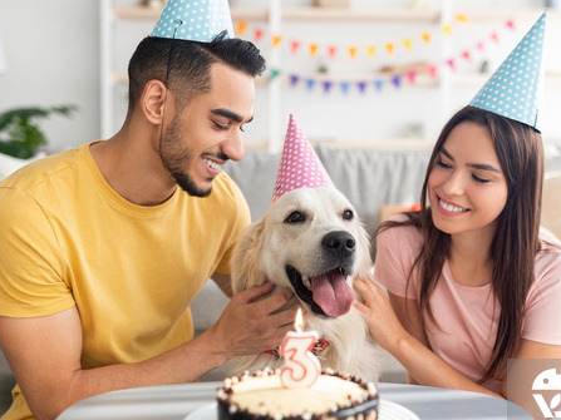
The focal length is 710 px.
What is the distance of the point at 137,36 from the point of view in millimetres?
6670

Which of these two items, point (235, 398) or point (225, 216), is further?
point (225, 216)

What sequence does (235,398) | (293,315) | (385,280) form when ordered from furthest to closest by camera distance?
(385,280) > (293,315) > (235,398)

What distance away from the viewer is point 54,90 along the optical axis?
6.66 m

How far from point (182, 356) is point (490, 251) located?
0.83 meters

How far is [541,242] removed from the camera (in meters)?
1.73

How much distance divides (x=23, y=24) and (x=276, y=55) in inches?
94.4

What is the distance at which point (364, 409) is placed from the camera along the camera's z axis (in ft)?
2.95

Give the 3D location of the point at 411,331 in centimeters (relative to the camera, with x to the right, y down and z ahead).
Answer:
(34, 31, 181)

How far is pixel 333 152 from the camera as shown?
378 cm

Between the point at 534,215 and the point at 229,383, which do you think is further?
the point at 534,215

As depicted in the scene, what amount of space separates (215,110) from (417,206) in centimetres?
149

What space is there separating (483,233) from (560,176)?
1.86 metres

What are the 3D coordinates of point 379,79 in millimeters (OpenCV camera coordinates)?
(905, -1190, 6400)

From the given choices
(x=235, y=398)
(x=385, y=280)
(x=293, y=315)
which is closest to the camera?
(x=235, y=398)

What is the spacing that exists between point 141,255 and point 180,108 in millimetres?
358

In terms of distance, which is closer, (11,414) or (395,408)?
(395,408)

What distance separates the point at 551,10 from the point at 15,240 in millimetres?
5872

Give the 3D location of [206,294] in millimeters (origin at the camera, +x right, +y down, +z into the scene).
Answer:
(-304, 347, 2924)

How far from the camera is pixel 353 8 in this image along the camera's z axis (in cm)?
664

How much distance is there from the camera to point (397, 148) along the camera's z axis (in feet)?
20.8

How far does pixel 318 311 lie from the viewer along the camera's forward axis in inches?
63.8

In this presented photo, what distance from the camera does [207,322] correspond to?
2.94 m
